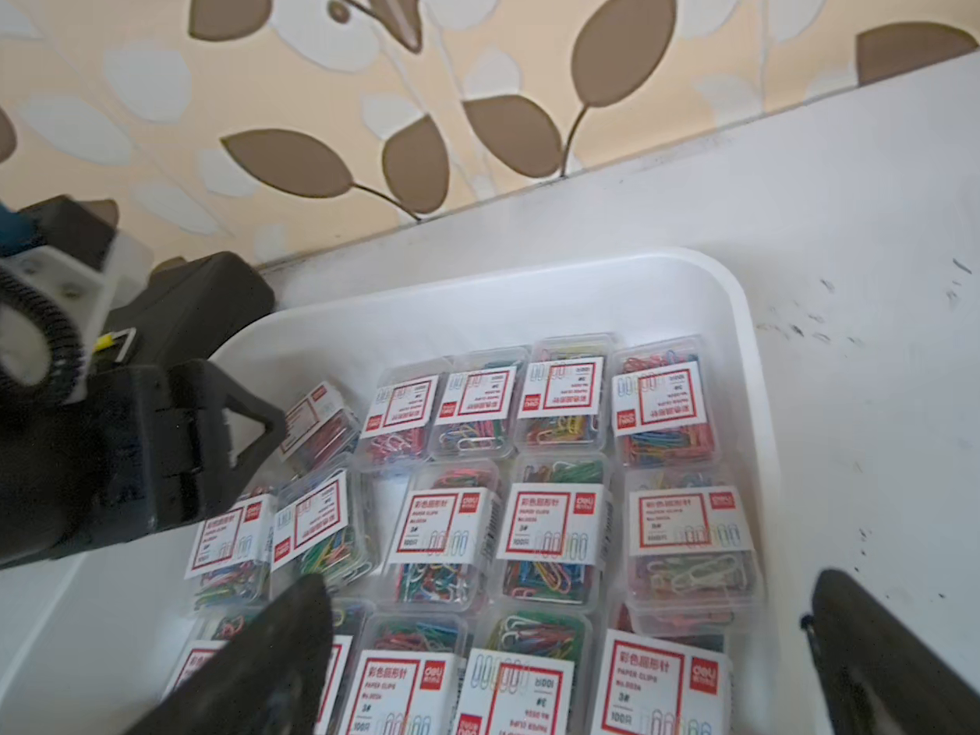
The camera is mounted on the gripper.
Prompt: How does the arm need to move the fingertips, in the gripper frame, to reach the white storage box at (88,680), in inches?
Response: 10.3 inches to the left; 8.2 inches down; 4.2 inches forward

